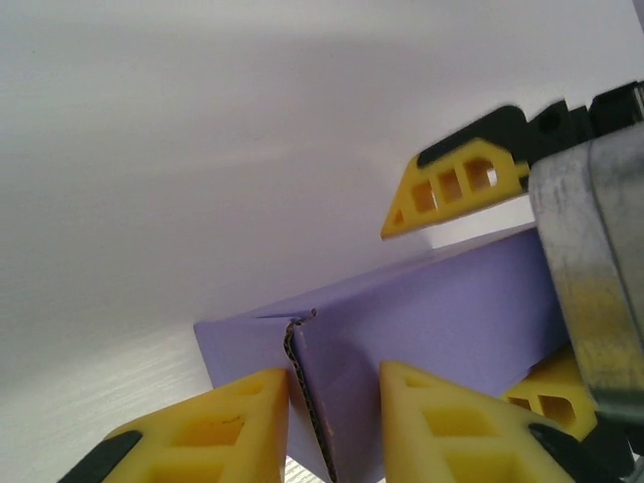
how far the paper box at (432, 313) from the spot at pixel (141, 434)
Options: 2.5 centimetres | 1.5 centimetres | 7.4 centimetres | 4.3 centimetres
7.4 centimetres

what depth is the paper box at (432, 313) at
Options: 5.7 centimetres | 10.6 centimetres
10.6 centimetres

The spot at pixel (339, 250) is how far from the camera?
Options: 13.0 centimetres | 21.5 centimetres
21.5 centimetres

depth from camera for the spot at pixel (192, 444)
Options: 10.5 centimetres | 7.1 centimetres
7.1 centimetres

